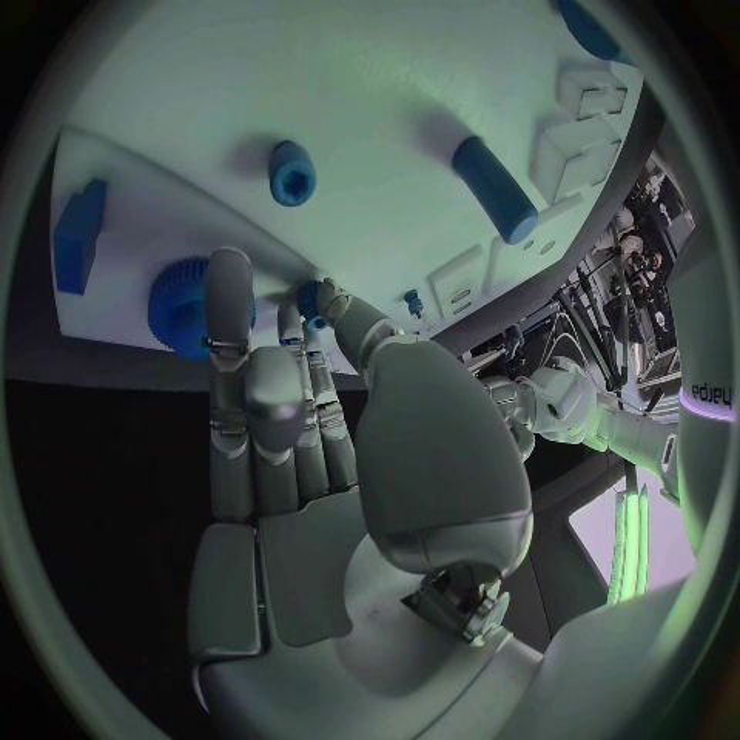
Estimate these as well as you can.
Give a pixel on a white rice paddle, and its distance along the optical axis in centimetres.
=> I can't see the white rice paddle here.
Estimate the camera's range to the spot at [259, 312]. No need to be exact.
=> The scene depth at the spot at [259, 312] is 12 cm.
How far does the spot at [454, 289] lie from the point of view of this shot? No need to be exact.
=> The spot at [454, 289] lies at roughly 19 cm from the camera.
Is the separation between the blue gear near [184, 304] and the camera under 12 cm? (yes/no)
=> Yes
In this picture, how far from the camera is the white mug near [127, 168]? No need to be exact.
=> I can't tell, because I don't see any white mug.
